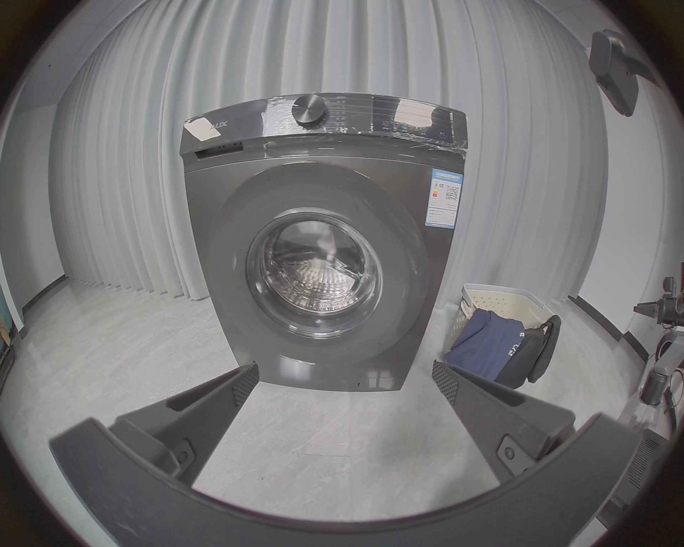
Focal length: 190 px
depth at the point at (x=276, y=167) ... 272 mm.
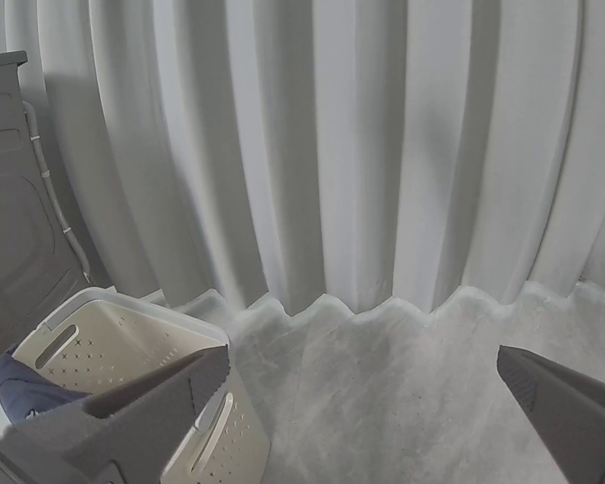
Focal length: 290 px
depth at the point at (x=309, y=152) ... 652 mm.
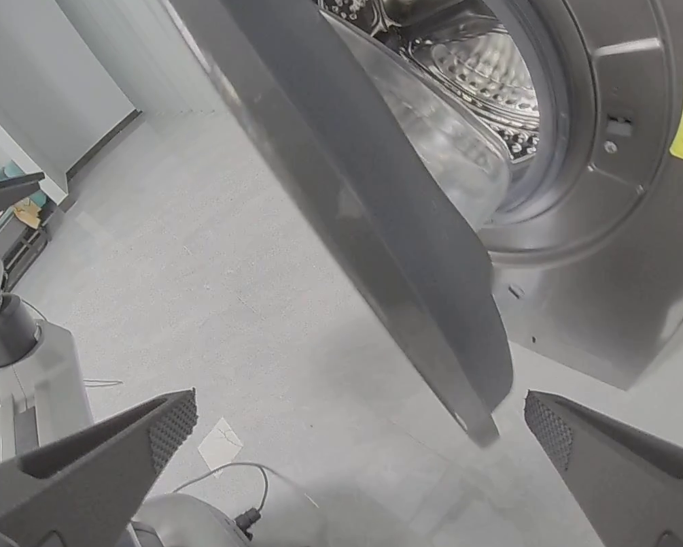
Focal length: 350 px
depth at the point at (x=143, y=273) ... 1263 mm.
